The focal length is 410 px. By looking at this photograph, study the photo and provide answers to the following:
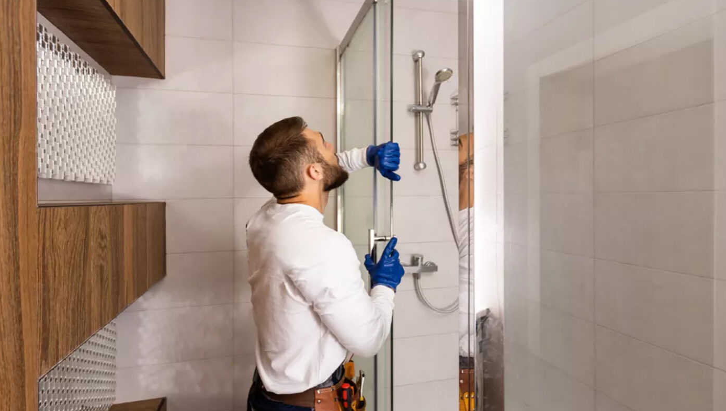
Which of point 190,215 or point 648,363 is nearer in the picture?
point 648,363

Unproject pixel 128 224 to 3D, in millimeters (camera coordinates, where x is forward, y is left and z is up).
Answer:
(1250, 722, -58)

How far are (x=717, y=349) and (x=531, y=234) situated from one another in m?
0.26

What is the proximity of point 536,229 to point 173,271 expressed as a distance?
1.51 meters

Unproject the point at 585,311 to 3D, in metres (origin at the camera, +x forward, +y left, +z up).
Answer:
(0.63, -0.34, -0.16)

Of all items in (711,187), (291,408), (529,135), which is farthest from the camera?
(291,408)

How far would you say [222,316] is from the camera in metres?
1.75

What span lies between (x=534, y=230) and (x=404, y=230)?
0.71m

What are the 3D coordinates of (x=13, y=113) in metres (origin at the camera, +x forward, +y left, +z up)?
(0.61, 0.53, 0.14)

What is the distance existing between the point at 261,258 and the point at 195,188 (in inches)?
29.7

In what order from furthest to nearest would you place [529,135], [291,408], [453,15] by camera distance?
[291,408]
[453,15]
[529,135]

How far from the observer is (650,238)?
22.0 inches

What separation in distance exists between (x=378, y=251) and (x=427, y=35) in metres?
0.67

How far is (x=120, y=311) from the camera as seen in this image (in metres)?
1.15

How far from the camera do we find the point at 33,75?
0.67 metres

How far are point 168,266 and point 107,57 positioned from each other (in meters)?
0.83

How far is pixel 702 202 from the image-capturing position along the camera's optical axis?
0.53 metres

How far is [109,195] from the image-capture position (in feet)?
5.29

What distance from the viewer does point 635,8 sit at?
1.85ft

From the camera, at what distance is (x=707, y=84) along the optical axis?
524mm

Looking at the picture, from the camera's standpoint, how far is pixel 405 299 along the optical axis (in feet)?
5.10

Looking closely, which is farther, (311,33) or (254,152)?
(311,33)

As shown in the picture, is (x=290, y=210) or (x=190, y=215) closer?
(x=290, y=210)
